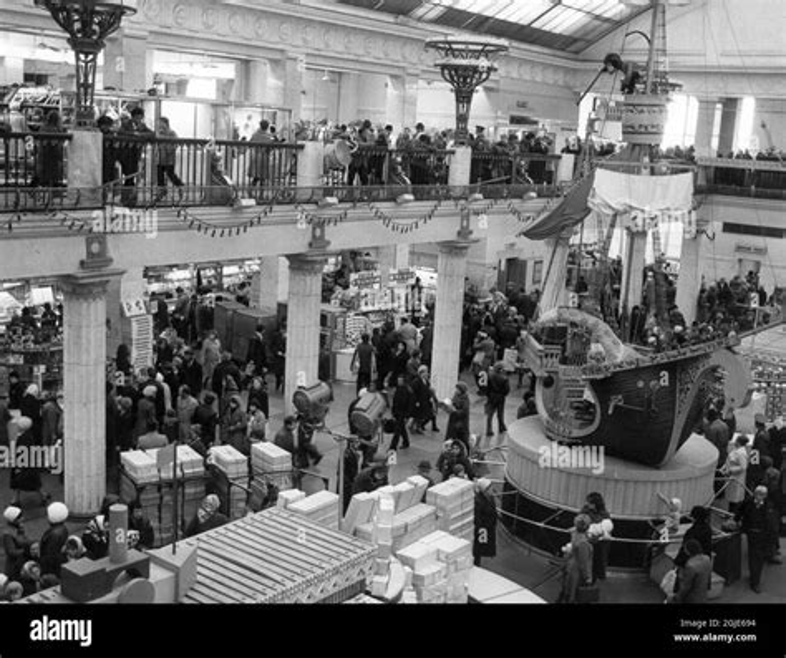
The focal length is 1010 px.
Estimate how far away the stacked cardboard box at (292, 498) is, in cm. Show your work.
Opposite edges: (277, 507), (303, 491)
Actual size ~ 26.2 cm
Size in the image = sqrt((303 - 277)**2 + (507 - 491)**2) = 31 px
Depth = focal length * actual size / size in the image = 1010 * 26.2 / 31 = 853.6 cm
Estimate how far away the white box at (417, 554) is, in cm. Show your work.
Opposite edges: (401, 562), (435, 548)
Actual size ~ 29.7 cm
Size in the image = sqrt((435 - 401)**2 + (562 - 548)**2) = 37 px
Depth = focal length * actual size / size in the image = 1010 * 29.7 / 37 = 810.7 cm
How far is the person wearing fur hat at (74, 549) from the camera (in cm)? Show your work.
Opposite edges: (73, 535), (73, 560)
Actual size ~ 21.6 cm
Size in the image = 560 - 535 = 25 px
Depth = focal length * actual size / size in the image = 1010 * 21.6 / 25 = 872.6 cm
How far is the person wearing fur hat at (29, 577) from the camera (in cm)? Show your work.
Opposite edges: (29, 559), (29, 595)
Actual size ~ 30.6 cm
Size in the image = 595 - 559 = 36 px
Depth = focal length * actual size / size in the image = 1010 * 30.6 / 36 = 858.5 cm
